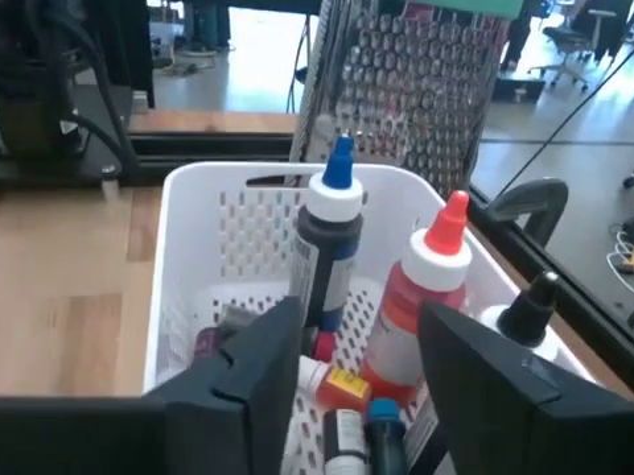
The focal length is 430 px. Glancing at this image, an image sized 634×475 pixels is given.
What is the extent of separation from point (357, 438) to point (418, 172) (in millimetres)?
182

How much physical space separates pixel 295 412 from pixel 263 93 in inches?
117.91

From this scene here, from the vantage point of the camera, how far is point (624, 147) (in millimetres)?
3220

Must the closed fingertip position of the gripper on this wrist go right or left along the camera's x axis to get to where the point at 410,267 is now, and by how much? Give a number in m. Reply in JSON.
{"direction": "right", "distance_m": 0.027}

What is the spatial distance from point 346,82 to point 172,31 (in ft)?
12.502

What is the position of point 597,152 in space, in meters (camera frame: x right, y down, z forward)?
(2.064, -0.626, 3.076)

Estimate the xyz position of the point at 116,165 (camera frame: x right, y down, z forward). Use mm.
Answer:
(-160, -58, 347)

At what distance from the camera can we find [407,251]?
187 millimetres

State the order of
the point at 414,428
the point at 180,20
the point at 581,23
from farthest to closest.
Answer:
1. the point at 581,23
2. the point at 180,20
3. the point at 414,428

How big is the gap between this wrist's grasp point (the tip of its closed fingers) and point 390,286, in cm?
8.9

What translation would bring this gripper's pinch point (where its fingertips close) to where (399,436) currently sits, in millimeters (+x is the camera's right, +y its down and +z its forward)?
(24, 72, 86)

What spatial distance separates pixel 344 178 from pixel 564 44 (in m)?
5.060

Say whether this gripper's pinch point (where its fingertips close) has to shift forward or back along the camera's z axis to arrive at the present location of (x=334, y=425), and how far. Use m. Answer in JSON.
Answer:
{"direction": "forward", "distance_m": 0.086}

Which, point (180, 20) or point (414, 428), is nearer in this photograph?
point (414, 428)

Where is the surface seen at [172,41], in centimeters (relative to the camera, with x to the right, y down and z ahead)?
(-115.7, -157.3, 345.8)

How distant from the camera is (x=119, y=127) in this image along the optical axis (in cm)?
33.9

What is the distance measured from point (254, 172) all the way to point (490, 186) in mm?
2406

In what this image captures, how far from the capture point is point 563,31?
13.678 ft

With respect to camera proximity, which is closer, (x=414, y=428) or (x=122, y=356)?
(x=414, y=428)

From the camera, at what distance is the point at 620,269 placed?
187.1 centimetres

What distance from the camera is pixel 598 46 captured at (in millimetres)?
4164

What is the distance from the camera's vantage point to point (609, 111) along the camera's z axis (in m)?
3.885

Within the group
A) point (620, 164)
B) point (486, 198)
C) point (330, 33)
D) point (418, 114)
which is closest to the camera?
point (330, 33)

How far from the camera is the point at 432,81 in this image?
0.265m

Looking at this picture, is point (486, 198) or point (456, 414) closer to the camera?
point (456, 414)

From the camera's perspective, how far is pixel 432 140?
287 mm
